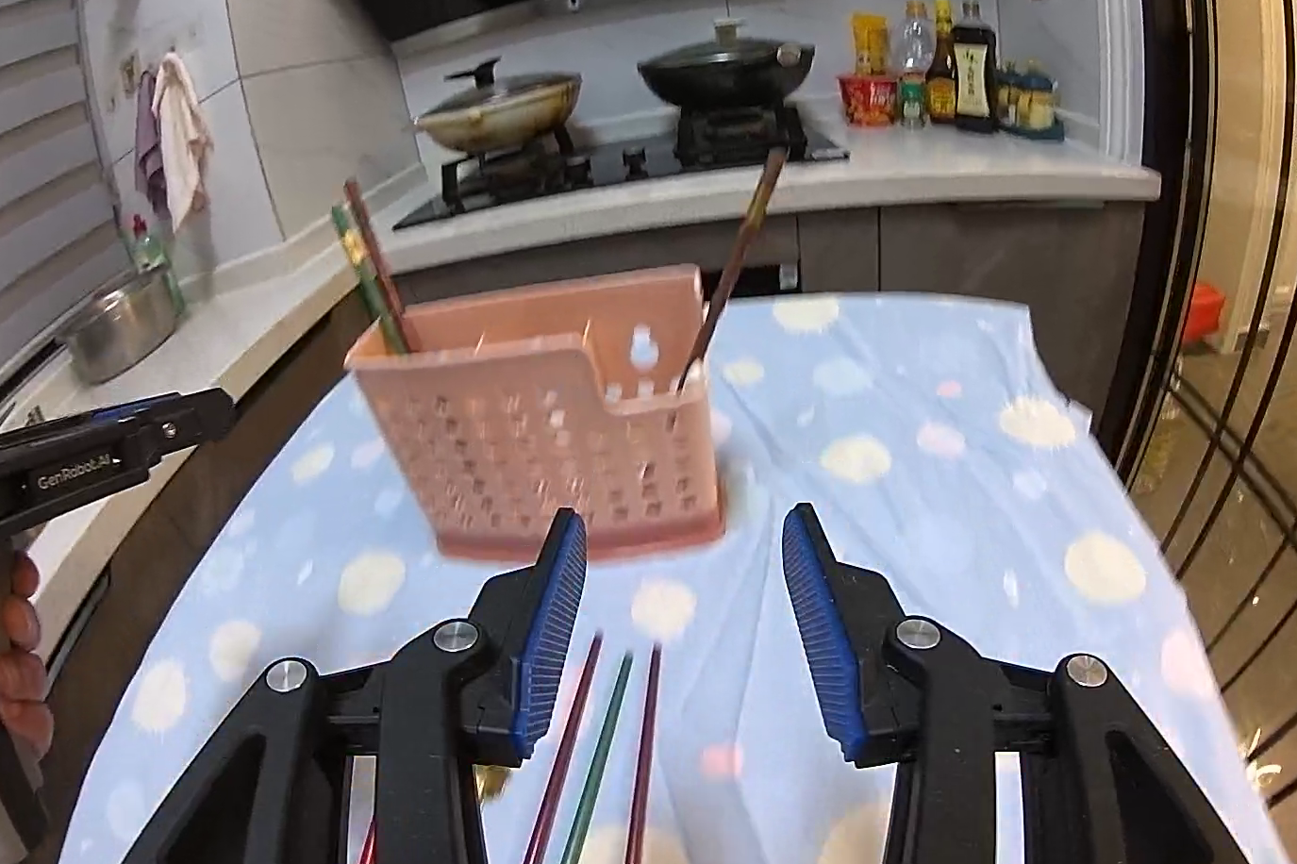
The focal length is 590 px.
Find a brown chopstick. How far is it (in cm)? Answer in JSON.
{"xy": [750, 229], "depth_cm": 28.6}
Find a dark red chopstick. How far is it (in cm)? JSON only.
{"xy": [640, 808], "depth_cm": 20.3}
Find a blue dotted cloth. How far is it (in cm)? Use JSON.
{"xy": [943, 463], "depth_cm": 35.9}
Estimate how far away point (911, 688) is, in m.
0.069
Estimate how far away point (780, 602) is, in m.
0.291
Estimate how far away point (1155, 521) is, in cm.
99.9
